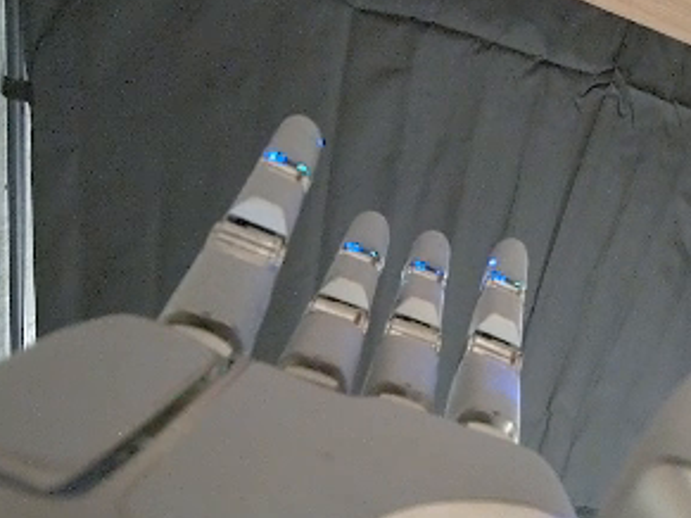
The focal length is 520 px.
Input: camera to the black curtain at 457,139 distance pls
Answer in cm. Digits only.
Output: 79.3
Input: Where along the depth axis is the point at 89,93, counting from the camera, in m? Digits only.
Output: 0.814
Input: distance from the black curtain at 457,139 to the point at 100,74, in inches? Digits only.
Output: 18.6
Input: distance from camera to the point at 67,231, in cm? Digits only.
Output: 89.1
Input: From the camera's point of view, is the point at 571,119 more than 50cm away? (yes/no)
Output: Yes.
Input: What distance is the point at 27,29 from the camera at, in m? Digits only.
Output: 0.791
